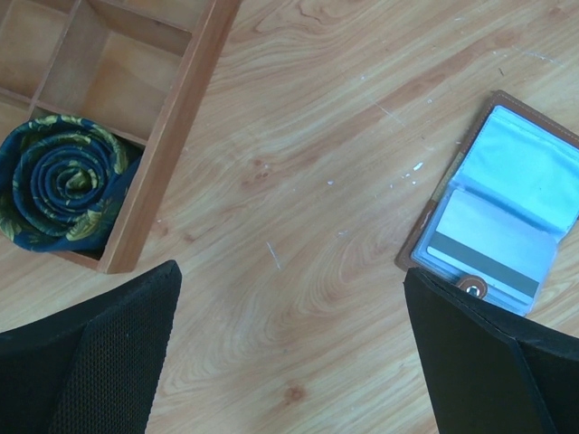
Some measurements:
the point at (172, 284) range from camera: 141 mm
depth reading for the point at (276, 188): 303 mm
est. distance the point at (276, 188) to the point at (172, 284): 172 mm
